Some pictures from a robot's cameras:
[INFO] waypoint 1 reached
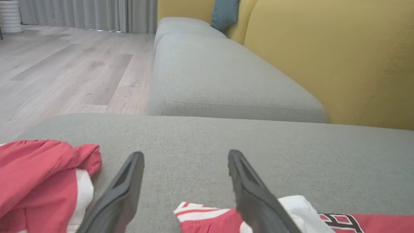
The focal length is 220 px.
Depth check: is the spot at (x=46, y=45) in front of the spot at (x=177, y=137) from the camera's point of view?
No

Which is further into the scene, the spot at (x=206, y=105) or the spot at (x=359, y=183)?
The spot at (x=206, y=105)

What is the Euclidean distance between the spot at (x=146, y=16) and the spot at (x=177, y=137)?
140.9 inches

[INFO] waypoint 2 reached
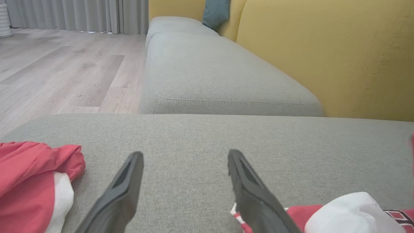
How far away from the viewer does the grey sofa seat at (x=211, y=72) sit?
28.9 inches

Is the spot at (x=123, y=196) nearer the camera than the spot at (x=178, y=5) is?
Yes

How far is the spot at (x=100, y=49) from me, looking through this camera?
94.6 inches

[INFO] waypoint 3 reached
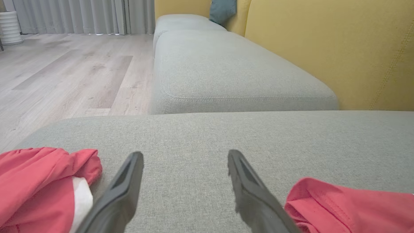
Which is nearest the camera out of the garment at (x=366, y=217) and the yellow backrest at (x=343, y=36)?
The garment

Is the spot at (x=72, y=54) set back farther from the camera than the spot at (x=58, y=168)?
Yes

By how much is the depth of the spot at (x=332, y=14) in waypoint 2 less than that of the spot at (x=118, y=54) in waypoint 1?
57.6 inches

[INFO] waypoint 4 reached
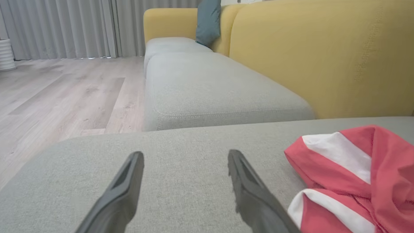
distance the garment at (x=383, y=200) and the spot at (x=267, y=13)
45.2 inches

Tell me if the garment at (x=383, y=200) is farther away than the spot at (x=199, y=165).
No

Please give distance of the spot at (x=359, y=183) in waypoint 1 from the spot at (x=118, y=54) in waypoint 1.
92.9 inches

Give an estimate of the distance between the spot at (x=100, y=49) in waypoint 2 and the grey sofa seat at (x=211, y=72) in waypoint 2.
84.8 inches

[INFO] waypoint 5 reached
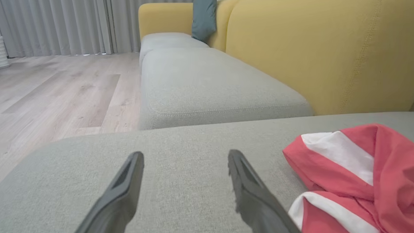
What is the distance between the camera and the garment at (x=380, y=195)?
8.2 inches

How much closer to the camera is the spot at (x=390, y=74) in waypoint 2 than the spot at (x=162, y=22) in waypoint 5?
81.4 inches

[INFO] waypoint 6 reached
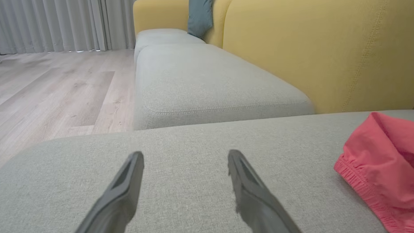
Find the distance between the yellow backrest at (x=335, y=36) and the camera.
27.9 inches

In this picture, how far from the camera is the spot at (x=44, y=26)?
120.1 inches

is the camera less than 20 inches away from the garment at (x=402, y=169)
Yes

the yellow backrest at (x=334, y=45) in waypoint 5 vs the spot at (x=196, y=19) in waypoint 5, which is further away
The spot at (x=196, y=19) in waypoint 5

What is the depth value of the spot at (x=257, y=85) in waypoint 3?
26.0 inches

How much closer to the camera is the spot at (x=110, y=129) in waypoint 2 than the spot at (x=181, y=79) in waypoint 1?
14.2 inches

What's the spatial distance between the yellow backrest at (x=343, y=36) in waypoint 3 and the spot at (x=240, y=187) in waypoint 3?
33.0 inches

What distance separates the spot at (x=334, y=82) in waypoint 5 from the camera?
28.9 inches

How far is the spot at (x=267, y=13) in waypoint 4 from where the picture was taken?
46.5 inches

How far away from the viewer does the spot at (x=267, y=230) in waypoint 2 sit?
2.6 inches

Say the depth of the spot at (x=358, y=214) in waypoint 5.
8.5 inches

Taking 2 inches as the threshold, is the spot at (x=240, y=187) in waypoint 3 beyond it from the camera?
Yes

